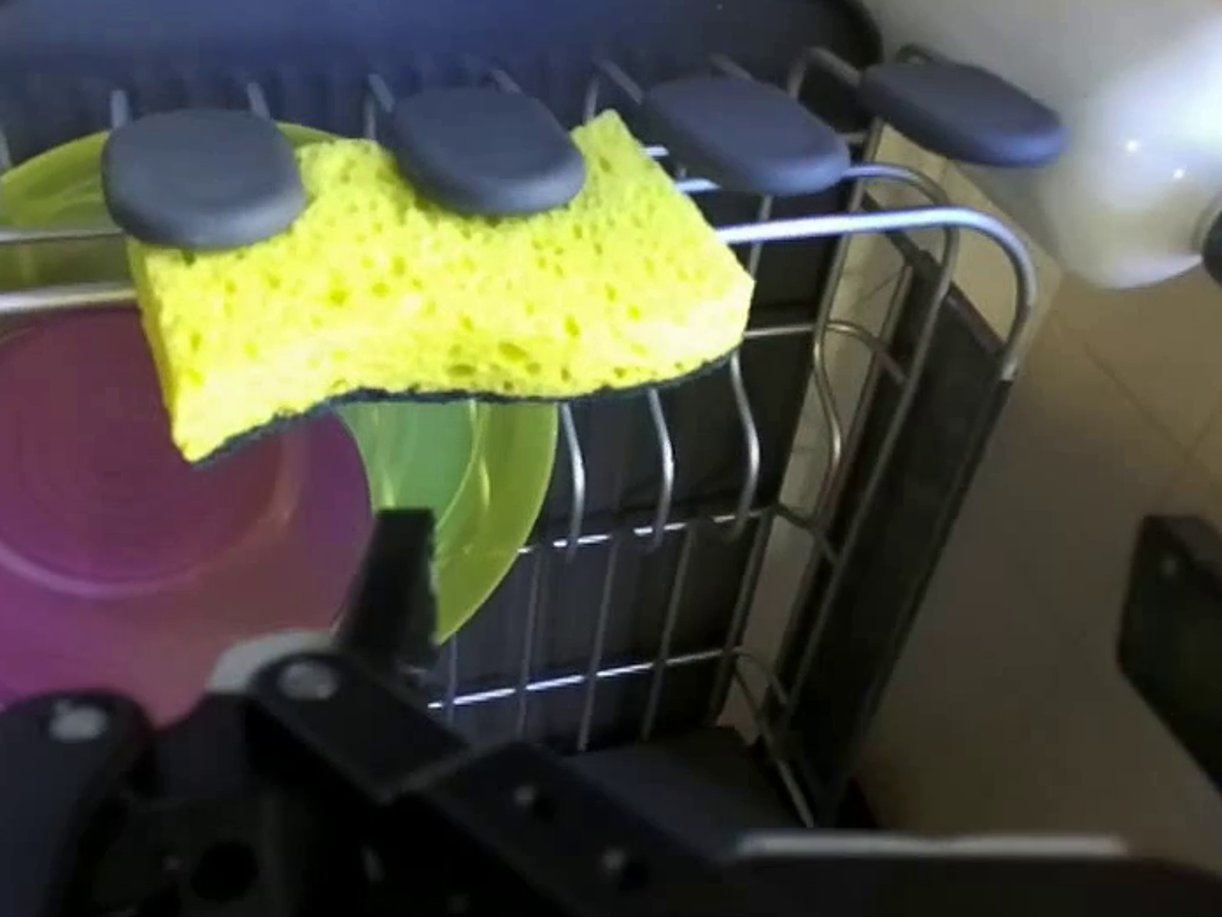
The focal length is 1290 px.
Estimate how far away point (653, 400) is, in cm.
42.2
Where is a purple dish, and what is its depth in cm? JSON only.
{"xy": [78, 563], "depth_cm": 36.3}
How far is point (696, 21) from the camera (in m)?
0.375
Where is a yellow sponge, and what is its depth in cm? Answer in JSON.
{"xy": [405, 295], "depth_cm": 24.7}
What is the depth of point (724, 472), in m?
0.474
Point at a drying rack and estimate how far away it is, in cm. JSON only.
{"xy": [702, 607], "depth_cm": 53.2}
